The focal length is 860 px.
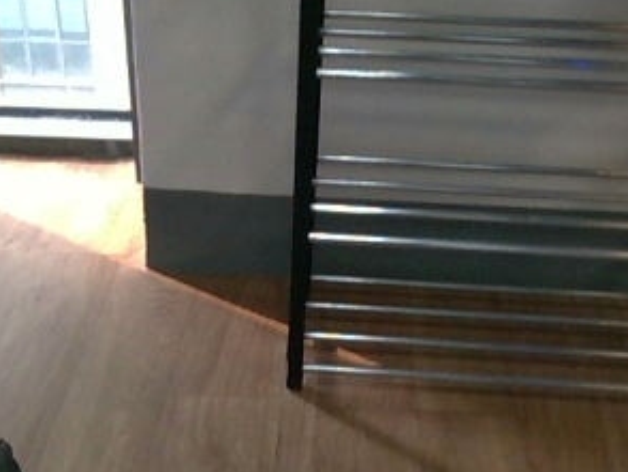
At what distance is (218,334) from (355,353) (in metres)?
0.157

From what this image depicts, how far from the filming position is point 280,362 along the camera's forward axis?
919 millimetres

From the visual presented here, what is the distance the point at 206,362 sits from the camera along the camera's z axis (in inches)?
36.09

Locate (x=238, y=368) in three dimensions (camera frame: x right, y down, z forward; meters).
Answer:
(-0.081, 0.142, 0.906)

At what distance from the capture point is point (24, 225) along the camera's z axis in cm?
120.2

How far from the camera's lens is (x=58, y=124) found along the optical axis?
1440 mm

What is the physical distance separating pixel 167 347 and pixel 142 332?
1.74 inches

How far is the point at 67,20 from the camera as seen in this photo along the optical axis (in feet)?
4.929

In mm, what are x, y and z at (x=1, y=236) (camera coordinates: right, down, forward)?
(-436, 0, 1175)

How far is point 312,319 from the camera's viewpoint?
1.000m

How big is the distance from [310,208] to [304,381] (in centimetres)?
20.1

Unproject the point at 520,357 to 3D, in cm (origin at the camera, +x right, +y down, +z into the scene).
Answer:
(22.4, 13.4, 93.1)

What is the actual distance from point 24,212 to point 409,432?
69.7cm

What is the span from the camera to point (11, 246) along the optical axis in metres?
1.149

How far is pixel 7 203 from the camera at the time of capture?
1.265m

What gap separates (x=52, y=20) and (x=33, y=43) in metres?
0.057

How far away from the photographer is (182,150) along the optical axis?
3.346 ft
